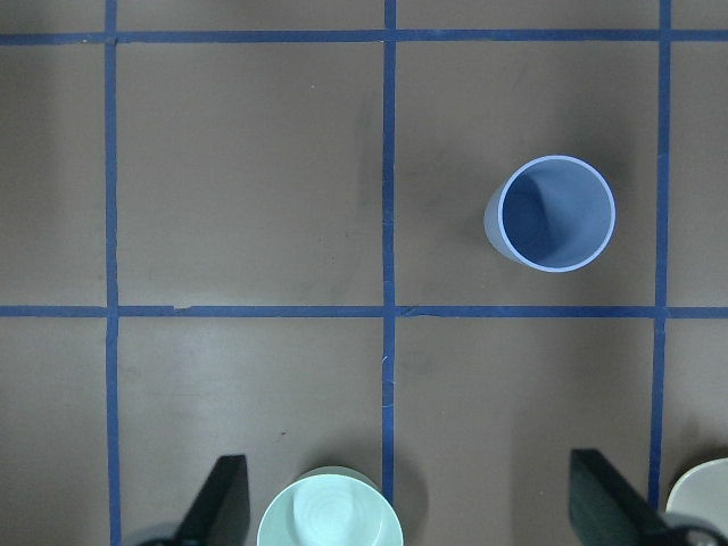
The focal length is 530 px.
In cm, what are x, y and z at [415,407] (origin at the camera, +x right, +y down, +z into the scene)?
(4.4, 11.9, 46.8)

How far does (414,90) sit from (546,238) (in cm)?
16.9

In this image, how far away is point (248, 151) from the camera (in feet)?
1.506

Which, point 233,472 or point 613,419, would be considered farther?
point 613,419

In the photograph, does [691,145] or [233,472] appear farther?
[691,145]

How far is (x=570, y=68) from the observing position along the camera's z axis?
1.482 ft

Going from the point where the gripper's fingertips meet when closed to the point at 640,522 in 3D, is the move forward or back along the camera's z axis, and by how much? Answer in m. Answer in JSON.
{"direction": "back", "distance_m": 0.050}

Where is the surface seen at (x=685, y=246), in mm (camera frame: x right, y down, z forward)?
(277, -23, 458)

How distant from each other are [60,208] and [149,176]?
84 mm

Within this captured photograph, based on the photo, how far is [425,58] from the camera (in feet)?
1.486

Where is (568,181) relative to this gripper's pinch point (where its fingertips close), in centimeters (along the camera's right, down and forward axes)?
(13.7, -12.5, 23.1)

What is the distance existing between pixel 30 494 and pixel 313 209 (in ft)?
1.196

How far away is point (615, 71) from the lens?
1.480 feet

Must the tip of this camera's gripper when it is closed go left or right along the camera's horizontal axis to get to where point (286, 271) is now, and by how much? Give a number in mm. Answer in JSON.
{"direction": "left", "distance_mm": 82}

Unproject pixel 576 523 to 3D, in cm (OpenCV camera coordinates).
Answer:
(5.6, 6.7, 14.1)

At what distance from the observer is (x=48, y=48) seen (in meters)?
0.457

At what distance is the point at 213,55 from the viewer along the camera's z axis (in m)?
0.455

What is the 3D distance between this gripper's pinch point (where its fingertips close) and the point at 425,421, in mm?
320

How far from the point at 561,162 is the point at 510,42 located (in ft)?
0.502

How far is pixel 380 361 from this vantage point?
467mm

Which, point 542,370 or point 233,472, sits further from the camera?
point 542,370

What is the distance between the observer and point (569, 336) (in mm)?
463

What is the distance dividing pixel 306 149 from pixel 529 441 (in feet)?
1.059

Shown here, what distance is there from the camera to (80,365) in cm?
47.0

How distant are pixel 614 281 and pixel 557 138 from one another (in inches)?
5.27
